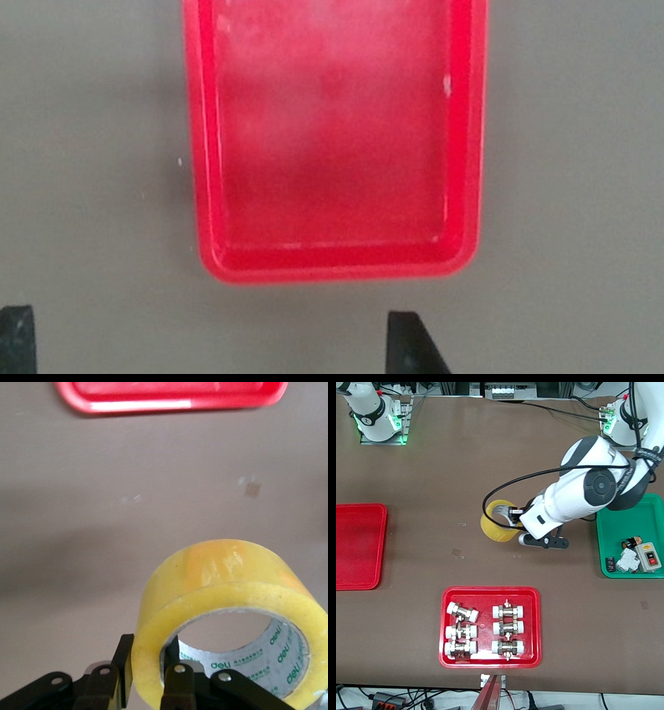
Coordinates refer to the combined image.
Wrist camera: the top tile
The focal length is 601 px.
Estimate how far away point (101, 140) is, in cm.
57.3
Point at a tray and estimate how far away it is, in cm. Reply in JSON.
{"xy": [333, 95], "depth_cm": 56.2}
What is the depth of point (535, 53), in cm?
55.3
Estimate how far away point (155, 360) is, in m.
0.622
